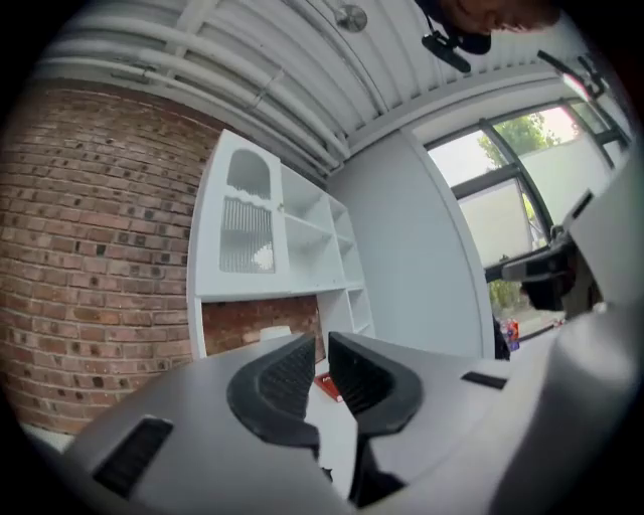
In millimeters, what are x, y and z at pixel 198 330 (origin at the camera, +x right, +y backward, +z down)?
(-296, -287, 175)

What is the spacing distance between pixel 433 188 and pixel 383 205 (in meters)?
0.473

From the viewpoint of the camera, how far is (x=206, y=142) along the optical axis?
2.308 feet

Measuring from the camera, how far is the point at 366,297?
3.467ft

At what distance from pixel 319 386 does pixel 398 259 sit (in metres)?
1.101

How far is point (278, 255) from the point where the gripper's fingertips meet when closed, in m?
0.452

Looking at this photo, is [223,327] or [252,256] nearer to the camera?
[252,256]

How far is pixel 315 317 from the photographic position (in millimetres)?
1034

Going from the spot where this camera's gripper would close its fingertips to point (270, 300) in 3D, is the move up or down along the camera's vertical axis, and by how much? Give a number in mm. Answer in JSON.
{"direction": "down", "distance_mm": 182}

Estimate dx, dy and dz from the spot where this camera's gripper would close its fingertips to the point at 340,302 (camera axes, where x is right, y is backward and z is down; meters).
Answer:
(0.103, -0.757, 0.207)

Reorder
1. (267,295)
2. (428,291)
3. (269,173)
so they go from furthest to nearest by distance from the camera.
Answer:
(428,291) → (269,173) → (267,295)

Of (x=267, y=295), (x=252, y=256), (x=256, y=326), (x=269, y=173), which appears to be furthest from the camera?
(x=256, y=326)

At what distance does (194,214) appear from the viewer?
0.490 metres

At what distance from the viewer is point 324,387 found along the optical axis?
0.620 m

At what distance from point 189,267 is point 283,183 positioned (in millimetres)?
674

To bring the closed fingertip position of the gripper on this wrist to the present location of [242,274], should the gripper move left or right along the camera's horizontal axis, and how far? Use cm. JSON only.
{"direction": "left", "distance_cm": 23.8}

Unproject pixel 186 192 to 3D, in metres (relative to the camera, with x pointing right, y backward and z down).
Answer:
(-0.674, -0.578, -0.327)

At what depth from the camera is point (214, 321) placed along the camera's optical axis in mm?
554

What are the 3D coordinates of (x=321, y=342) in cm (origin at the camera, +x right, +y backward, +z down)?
(-0.1, -98.8, 59.5)

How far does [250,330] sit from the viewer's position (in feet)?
2.182

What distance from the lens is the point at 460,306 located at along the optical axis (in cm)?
88.1

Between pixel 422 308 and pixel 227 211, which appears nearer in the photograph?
pixel 227 211

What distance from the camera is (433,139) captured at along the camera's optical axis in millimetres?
1268

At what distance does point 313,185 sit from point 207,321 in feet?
3.082

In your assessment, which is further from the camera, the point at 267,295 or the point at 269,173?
the point at 269,173

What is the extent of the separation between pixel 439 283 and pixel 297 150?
1.692 metres

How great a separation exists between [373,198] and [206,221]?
1438 mm
